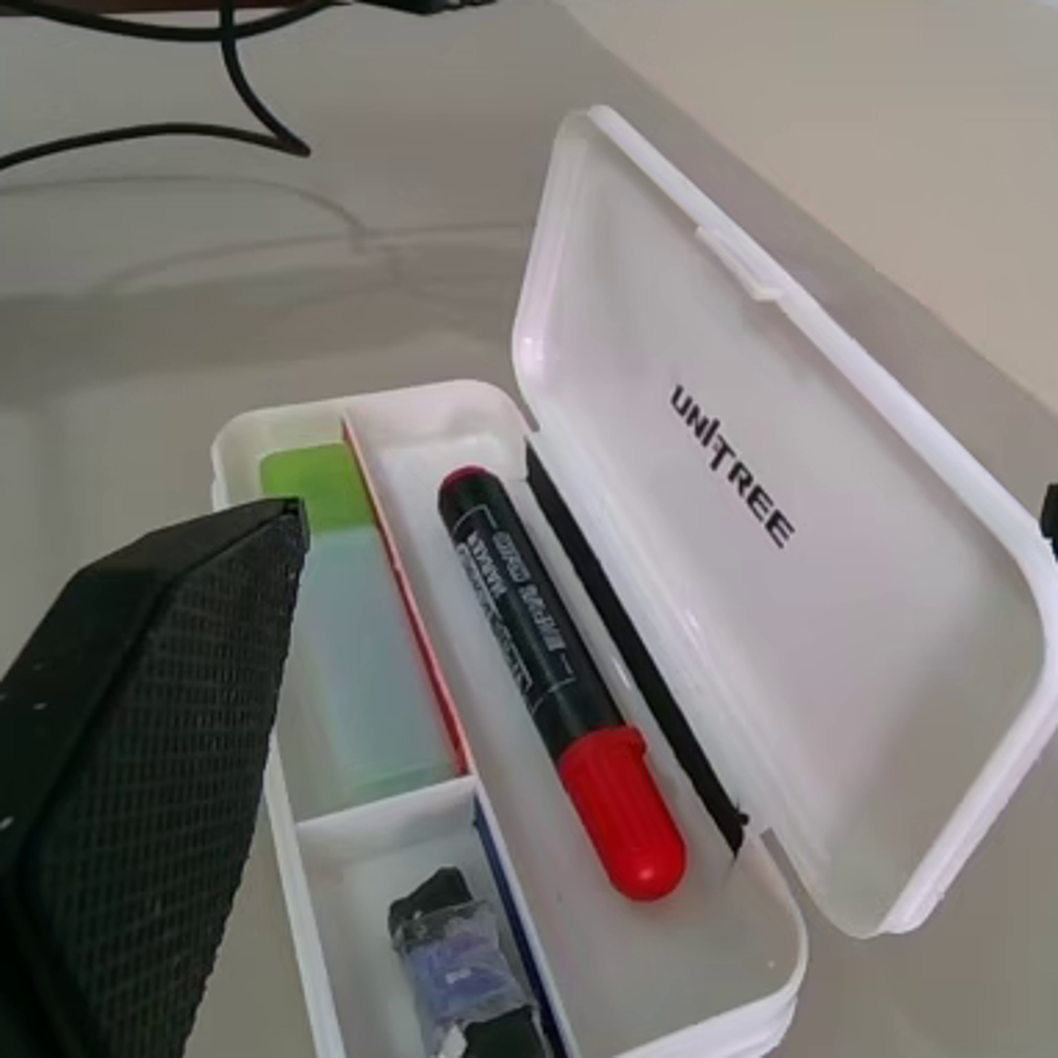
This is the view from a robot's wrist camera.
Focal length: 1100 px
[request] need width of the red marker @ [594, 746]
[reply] About 1.7 cm.
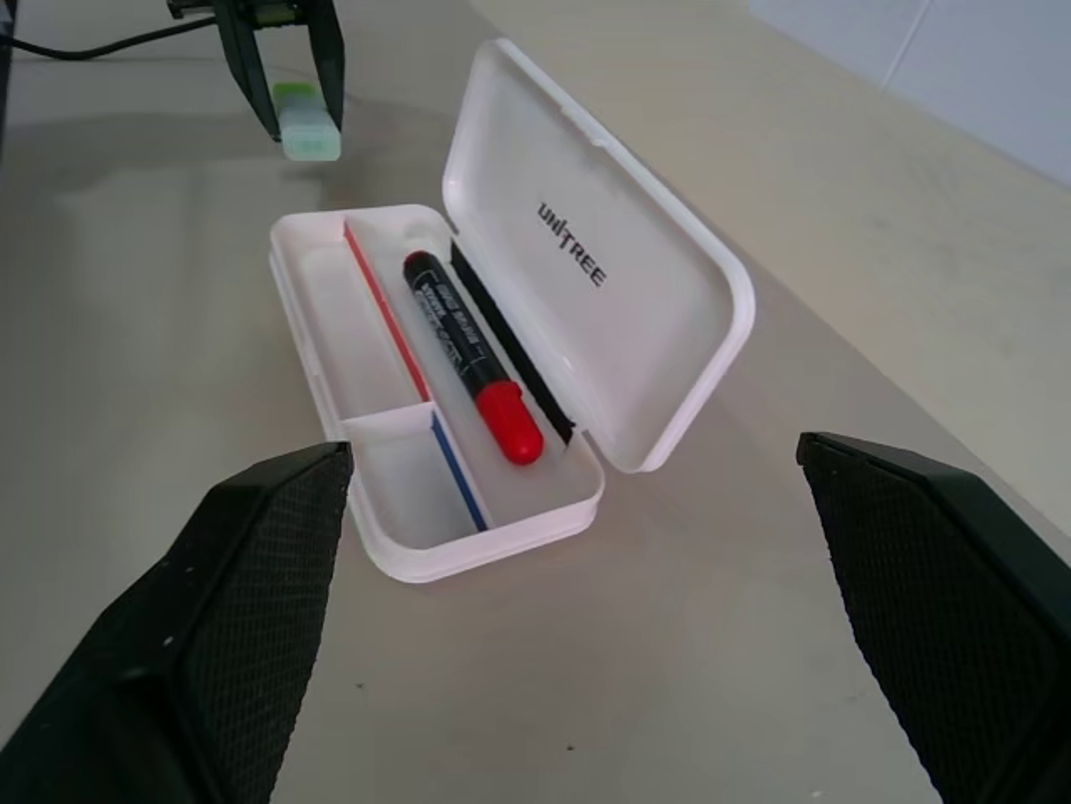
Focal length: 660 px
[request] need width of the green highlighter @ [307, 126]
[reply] About 2.4 cm.
